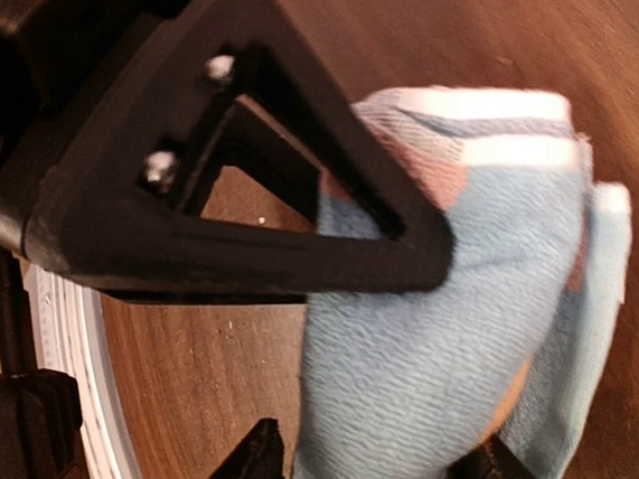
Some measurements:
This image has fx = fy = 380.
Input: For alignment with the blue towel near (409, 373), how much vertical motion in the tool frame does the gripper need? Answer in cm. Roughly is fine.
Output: up by 4 cm
